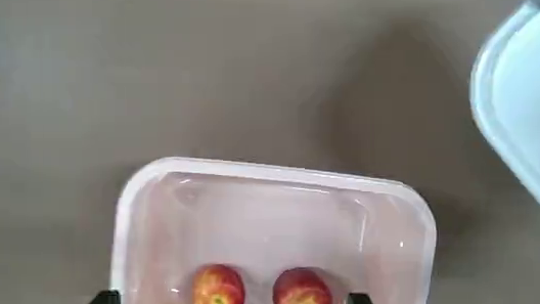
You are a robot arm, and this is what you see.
To get the apple seen at (302, 297) over to the lid seen at (527, 77), would it have to move closer to the camera or farther from the camera?
=> closer
What direction should the gripper shift laterally to get farther from the apple seen at (302, 297)?
=> left
Which way does the apple seen at (302, 297) have to go in the picture to reach the lid seen at (527, 77)? Up or down?
=> up
which way does the apple seen at (302, 297) need to move to get to the lid seen at (527, 77)? left or right?
=> right
